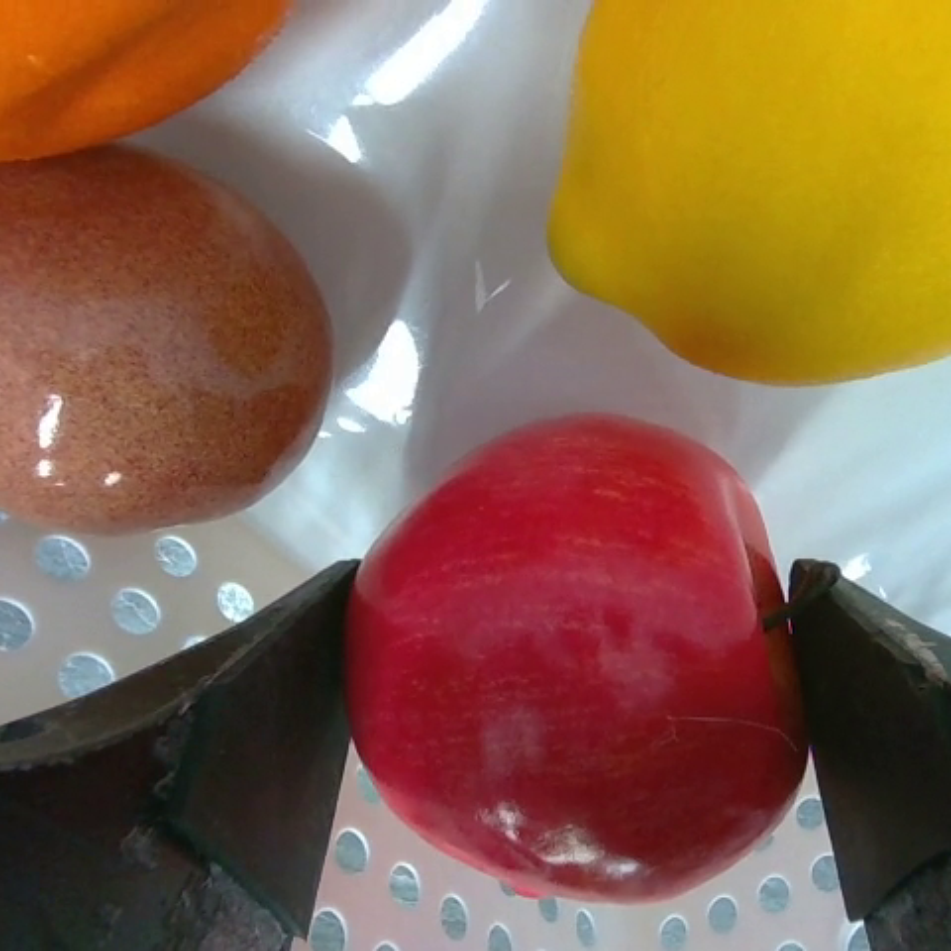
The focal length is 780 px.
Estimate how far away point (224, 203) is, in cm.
11.1
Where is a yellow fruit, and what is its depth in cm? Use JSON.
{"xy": [876, 177], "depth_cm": 8.5}
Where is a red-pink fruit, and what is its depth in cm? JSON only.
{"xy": [569, 654], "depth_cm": 10.4}
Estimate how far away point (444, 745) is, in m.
0.106
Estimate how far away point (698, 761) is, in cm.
10.4
